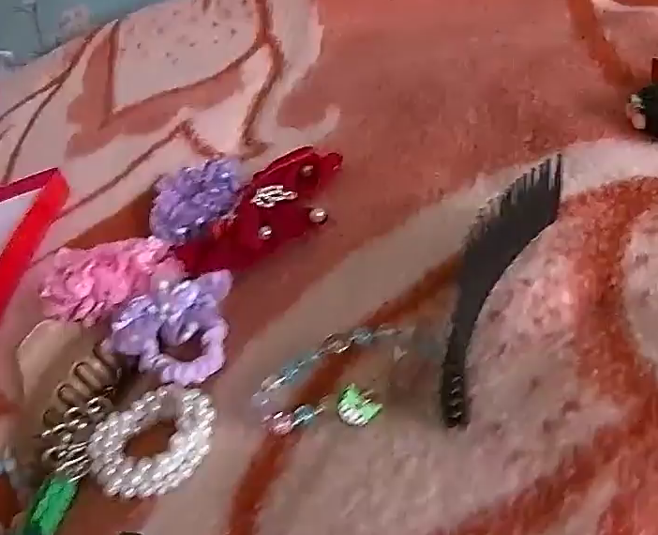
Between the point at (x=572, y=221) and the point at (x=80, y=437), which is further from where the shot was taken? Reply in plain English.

The point at (x=572, y=221), I'd say.

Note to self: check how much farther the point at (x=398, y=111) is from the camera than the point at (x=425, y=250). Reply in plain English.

By about 15.1 centimeters.

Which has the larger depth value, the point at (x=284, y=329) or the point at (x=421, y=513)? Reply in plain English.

The point at (x=284, y=329) lies farther out.

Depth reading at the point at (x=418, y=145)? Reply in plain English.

38.2 centimeters or so.

